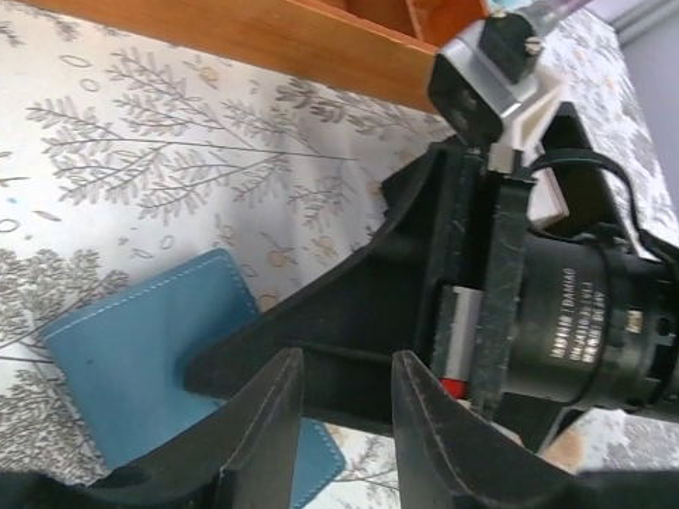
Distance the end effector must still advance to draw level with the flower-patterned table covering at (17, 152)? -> Around 9.7 cm forward.
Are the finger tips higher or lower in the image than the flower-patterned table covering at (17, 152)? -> The finger tips are lower in the image.
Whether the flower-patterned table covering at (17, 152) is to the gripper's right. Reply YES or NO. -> NO
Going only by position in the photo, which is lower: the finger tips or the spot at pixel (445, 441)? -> The spot at pixel (445, 441) is lower in the photo.
